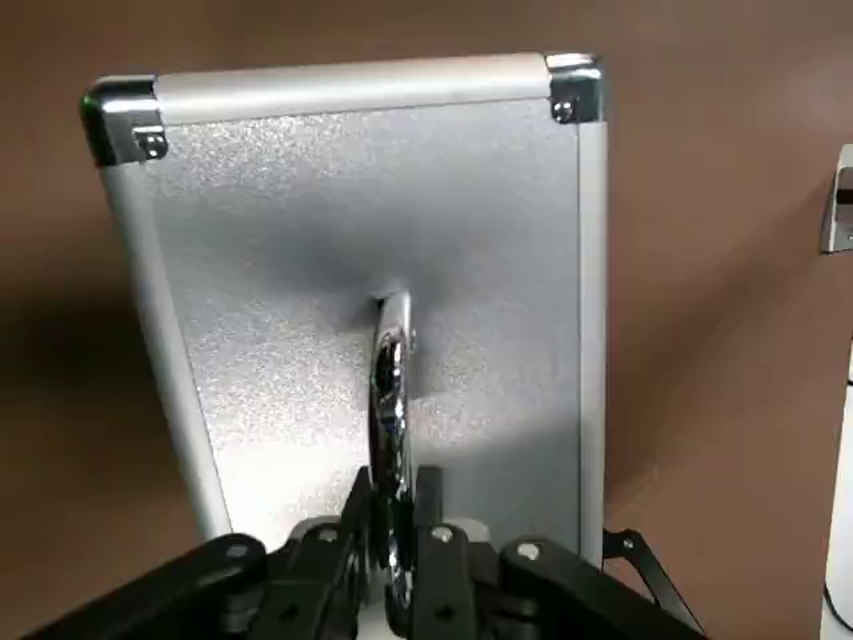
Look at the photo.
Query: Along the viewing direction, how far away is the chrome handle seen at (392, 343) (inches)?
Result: 5.4 inches.
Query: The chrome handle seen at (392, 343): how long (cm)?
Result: 8.7 centimetres.
